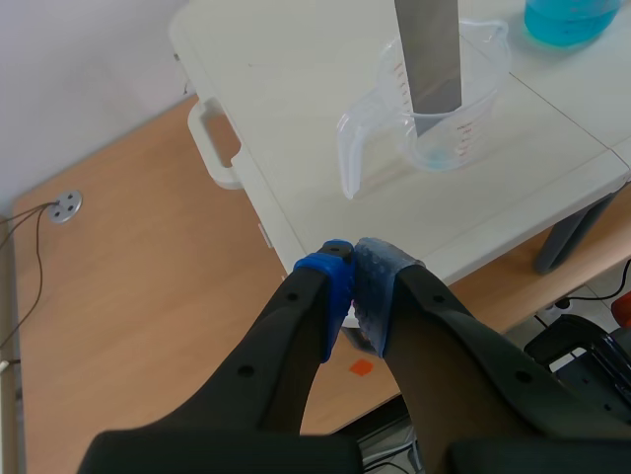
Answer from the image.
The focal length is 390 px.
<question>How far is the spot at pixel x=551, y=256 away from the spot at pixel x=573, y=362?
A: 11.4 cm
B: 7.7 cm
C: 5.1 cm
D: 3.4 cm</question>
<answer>A</answer>
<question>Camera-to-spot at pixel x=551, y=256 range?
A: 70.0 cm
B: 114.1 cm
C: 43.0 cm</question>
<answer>C</answer>
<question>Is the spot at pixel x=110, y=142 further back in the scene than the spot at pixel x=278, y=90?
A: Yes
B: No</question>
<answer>A</answer>
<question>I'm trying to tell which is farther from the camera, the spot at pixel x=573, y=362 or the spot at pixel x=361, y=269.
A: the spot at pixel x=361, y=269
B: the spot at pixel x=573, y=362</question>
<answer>B</answer>
